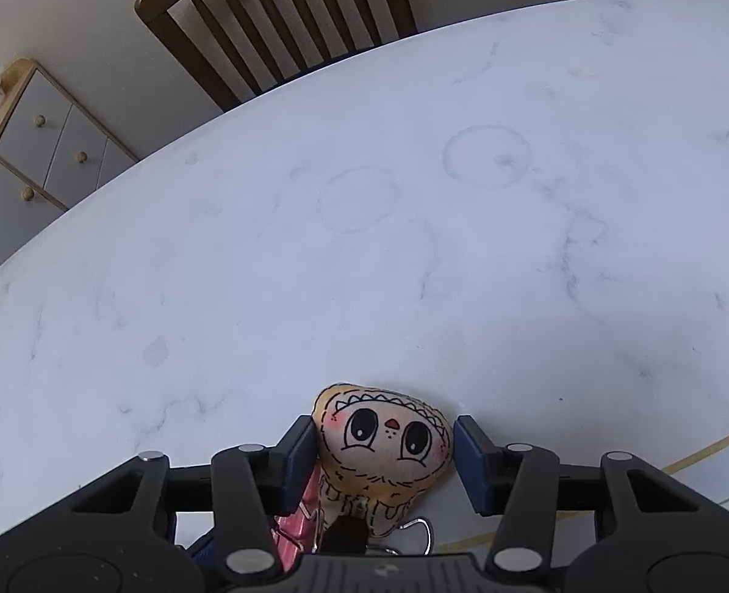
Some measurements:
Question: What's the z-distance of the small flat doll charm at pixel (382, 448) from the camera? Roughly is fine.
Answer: 13 cm

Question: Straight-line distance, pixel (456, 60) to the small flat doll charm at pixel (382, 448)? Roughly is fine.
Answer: 24 cm

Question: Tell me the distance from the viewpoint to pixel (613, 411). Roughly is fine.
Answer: 15 cm

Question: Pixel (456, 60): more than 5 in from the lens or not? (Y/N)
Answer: Y

